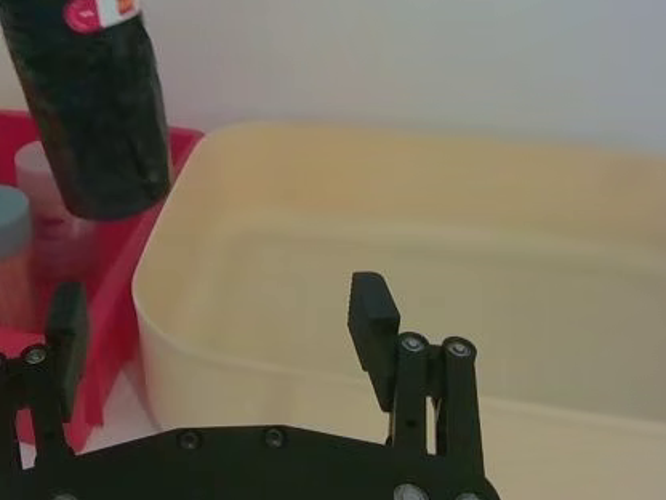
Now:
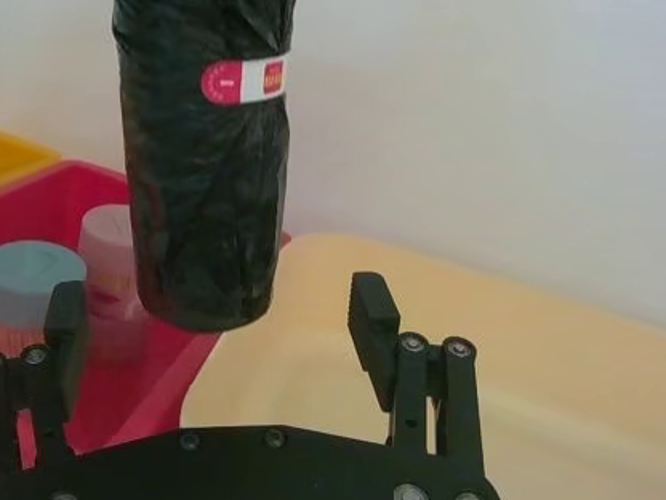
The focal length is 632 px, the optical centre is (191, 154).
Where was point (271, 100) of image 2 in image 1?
[129, 20]
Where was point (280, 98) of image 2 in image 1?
[137, 16]
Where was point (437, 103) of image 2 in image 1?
out of view
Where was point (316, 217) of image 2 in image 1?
[226, 111]
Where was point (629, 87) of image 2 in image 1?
out of view
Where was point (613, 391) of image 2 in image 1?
[492, 198]
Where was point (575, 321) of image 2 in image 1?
[454, 148]
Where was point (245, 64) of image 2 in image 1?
out of view
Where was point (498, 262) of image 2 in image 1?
[387, 114]
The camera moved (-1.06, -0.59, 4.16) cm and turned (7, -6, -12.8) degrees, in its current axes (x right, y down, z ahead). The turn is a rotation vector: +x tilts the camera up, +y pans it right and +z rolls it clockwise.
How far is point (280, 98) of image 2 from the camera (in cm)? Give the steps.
In image 1: (137, 16)
Lens distortion: small
Without the rotation = (137, 16) rotated by (-7, 6, 12.8) degrees = (226, 94)
Parallax in x = 226 - 280 = -54 px
Pixels from centre = 226 - 191 = 35 px
Depth = (focal length × move right - pixels from centre × move ahead) / parallax = (632 × (-1.06) - 35 × 4.16) / (-54) = (-669.92 - 145.6) / (-54) = -815.52 / (-54) = 15.1 cm
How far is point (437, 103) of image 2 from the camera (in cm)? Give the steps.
In image 1: out of view, so can't triangulate
Depth ≈ 41.9 cm
